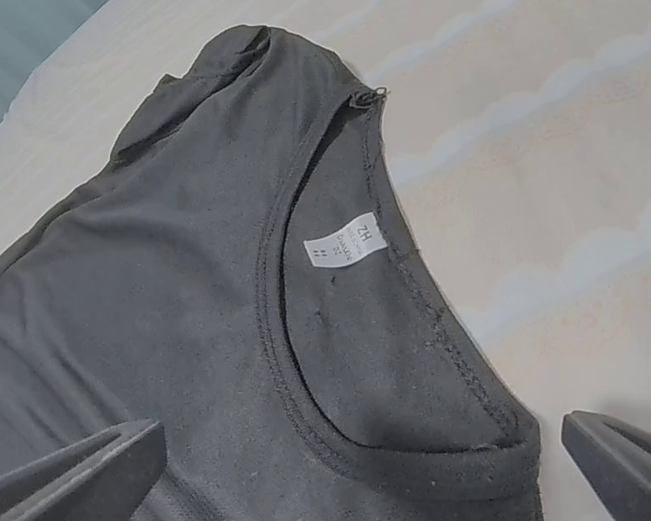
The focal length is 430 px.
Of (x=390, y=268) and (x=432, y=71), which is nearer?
(x=390, y=268)

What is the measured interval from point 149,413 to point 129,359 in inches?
1.55

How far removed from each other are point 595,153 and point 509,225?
4.4 centimetres

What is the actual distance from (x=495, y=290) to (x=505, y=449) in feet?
0.17

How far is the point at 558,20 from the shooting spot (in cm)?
17.8

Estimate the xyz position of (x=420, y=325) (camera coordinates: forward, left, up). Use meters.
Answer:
(0.153, -0.034, -0.023)

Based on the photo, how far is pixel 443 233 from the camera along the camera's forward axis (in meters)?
0.17

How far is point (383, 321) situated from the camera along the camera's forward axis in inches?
6.36

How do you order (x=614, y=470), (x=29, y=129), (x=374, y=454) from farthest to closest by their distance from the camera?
(x=29, y=129)
(x=374, y=454)
(x=614, y=470)

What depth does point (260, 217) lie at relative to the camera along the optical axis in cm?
22.4

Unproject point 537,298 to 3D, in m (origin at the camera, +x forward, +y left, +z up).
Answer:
(0.134, -0.070, -0.014)

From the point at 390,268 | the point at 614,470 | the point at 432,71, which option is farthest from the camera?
the point at 432,71

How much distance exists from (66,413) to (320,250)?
189 mm

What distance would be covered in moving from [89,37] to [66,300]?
91.5 cm

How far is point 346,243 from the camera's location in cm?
18.5

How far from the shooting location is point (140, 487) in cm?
8.5

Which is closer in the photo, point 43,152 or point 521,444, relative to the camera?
point 521,444

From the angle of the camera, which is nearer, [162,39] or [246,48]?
[246,48]

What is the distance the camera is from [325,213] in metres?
0.20

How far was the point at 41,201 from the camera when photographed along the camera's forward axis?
18.17 inches

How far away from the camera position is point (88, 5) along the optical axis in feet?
4.54

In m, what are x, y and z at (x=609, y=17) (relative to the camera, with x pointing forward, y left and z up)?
(0.162, -0.135, 0.113)

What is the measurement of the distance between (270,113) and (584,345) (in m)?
0.21
